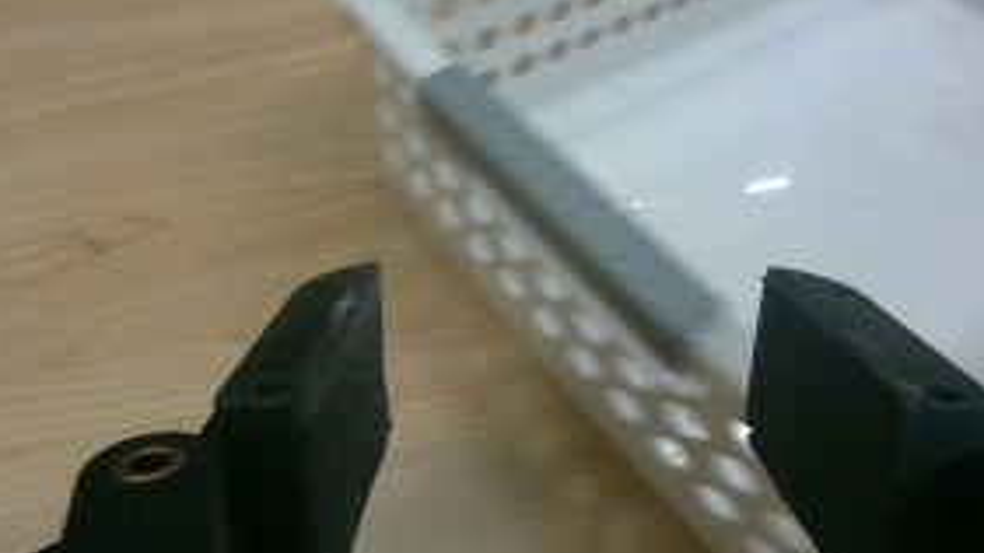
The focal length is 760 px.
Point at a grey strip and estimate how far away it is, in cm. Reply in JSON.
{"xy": [572, 211], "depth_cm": 14.8}
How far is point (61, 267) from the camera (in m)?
0.228
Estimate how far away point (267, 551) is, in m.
0.074
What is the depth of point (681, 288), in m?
0.137
